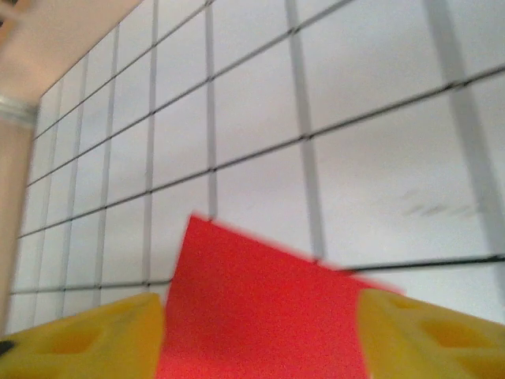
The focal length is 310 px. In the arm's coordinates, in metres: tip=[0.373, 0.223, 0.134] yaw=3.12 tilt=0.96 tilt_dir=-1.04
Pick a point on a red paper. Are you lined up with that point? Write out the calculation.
Red paper: at (256, 312)
Where the gripper would land if it went straight down: (381, 297)
Offset right in the image ≈ -0.093 m
Offset up in the image ≈ -0.010 m
Image right, in the arm's axes = (cos(yaw), sin(yaw)) = (cos(3.12), sin(3.12)) = (-1.000, 0.022)
Image up, in the arm's axes = (-sin(yaw), cos(yaw)) = (-0.022, -1.000)
Move = offset right × image right + offset up × image up = -0.093 × (-1.000, 0.022) + (-0.010) × (-0.022, -1.000) = (0.093, 0.008) m
Target = tip + move = (0.373, 0.223) + (0.093, 0.008) = (0.466, 0.231) m
Length of the move = √(0.093² + 0.008²) = 0.093 m
Lined up (within 0.02 m)? 0.093 ≥ 0.02, so no
